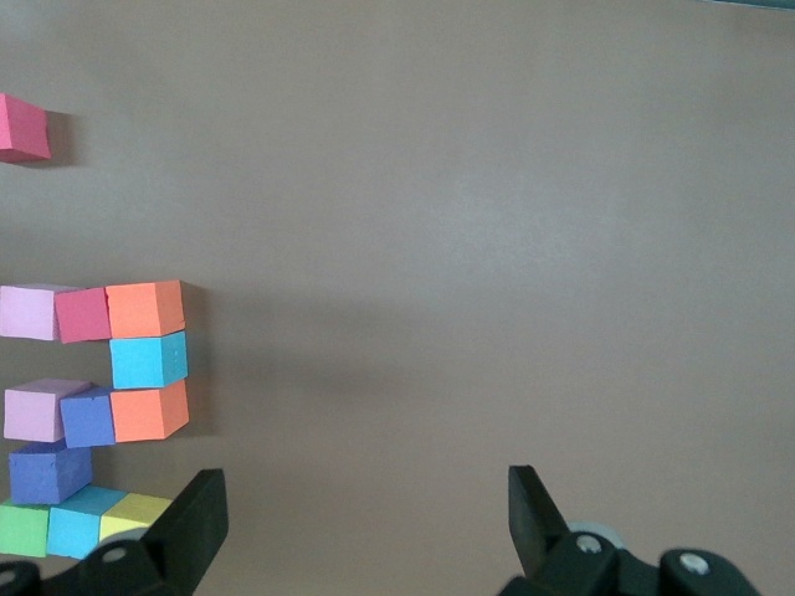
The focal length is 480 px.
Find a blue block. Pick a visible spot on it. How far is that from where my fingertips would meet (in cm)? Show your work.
Where the fingertips would meet: pixel (368, 474), depth ≈ 16.4 cm
Blue block: pixel (147, 363), depth ≈ 54.7 cm
Forward = object depth - fingertip depth = 54.7 - 16.4 = 38.3 cm
Right of the fingertips ≈ -27.9 cm
Down from the fingertips ≈ 1.3 cm
Straight-line distance = √(forward² + right² + down²) = √(38.3² + (-27.9)² + 1.3²) = 47.4 cm
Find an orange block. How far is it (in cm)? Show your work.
Pixel: (142, 309)
Edges: (143, 284), (148, 337)
Size in pixels = √((148 - 143)² + (337 - 284)²) = 53 px
Real size ≈ 6.1 cm
Distance from the camera = focal length × real size / size in pixels = 480 × 6.1 / 53 = 55.2 cm
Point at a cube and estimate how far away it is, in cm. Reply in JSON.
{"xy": [22, 121], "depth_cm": 54.9}
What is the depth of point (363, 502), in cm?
61.3
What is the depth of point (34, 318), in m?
0.55
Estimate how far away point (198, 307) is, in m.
0.60
